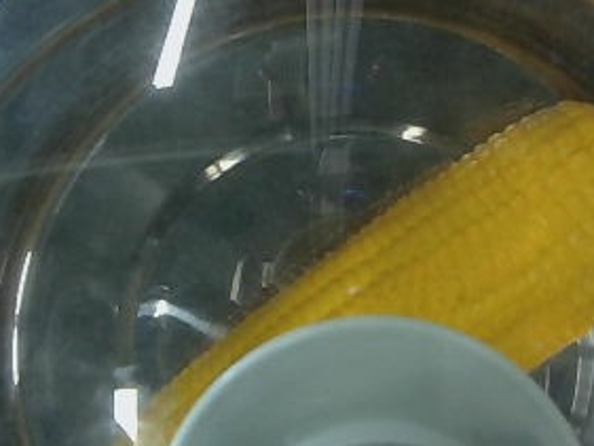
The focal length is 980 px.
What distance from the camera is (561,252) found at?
22.2 centimetres

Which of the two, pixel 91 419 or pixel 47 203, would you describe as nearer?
pixel 47 203

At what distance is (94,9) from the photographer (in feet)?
0.719

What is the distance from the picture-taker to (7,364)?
0.255 m

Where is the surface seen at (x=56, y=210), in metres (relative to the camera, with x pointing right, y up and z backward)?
(-0.063, 0.003, -0.257)

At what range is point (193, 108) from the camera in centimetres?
26.6

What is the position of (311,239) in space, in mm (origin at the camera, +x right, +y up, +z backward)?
(4, -5, -282)

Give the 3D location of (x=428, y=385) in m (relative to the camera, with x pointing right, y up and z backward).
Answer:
(0.020, -0.025, -0.153)

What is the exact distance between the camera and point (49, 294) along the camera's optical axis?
0.266 metres

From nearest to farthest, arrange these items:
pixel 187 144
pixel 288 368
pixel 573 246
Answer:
pixel 288 368 < pixel 573 246 < pixel 187 144

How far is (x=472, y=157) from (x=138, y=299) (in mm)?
108

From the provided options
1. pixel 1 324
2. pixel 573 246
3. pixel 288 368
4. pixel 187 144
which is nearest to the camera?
pixel 288 368

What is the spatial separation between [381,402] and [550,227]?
0.290 feet

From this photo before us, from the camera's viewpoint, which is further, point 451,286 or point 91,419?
point 91,419

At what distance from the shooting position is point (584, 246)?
0.221 meters

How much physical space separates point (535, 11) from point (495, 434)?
0.366 ft

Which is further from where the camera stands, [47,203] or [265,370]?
[47,203]

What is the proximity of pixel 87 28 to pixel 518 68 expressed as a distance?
0.111m

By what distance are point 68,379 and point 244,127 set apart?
84 millimetres

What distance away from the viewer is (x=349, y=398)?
0.152m

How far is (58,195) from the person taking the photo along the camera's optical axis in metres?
0.256

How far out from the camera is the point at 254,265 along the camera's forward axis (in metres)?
0.286

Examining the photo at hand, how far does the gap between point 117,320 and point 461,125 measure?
113 millimetres
